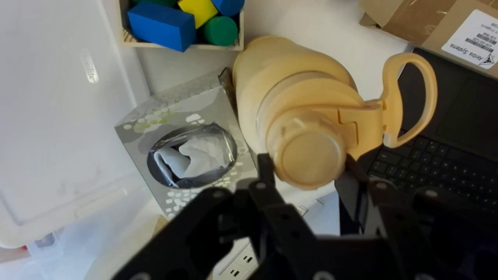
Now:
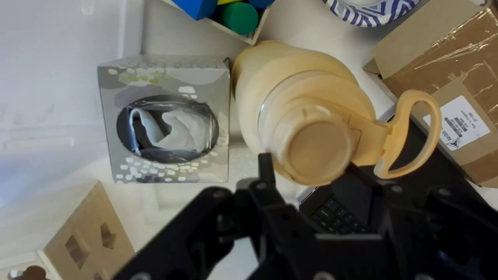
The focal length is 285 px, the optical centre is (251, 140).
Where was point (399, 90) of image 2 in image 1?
[404, 31]
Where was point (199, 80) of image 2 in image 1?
[200, 105]
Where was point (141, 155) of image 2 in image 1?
[179, 187]
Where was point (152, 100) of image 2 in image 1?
[169, 138]
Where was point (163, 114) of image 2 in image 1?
[180, 148]
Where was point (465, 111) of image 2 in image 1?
[486, 23]
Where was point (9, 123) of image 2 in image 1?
[71, 195]
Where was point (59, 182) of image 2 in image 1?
[129, 226]
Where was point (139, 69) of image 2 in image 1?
[147, 116]
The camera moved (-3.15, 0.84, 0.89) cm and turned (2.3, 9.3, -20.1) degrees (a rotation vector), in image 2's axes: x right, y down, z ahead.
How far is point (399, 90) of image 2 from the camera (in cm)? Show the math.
Match in image 1: (404, 31)
Lens distortion: small
Corrected for the turn = (404, 31) rotated by (-2.3, -9.3, 20.1) degrees = (371, 98)
Disparity in x = 371 - 399 = -28 px
Pixels from centre = 371 - 251 = 120 px
Depth = (focal length * move right - pixels from centre * move ahead) / disparity = (285 * (-3.15) - 120 * 0.89) / (-28) = (-897.75 - 106.8) / (-28) = -1004.55 / (-28) = 35.9 cm
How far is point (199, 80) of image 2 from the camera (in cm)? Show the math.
Match in image 1: (200, 105)
Lens distortion: small
Corrected for the turn = (200, 105) rotated by (-2.3, -9.3, 20.1) degrees = (166, 91)
Disparity in x = 166 - 199 = -33 px
Pixels from centre = 166 - 251 = -85 px
Depth = (focal length * move right - pixels from centre * move ahead) / disparity = (285 * (-3.15) - (-85) * 0.89) / (-33) = (-897.75 - (-75.65)) / (-33) = -822.1 / (-33) = 24.9 cm
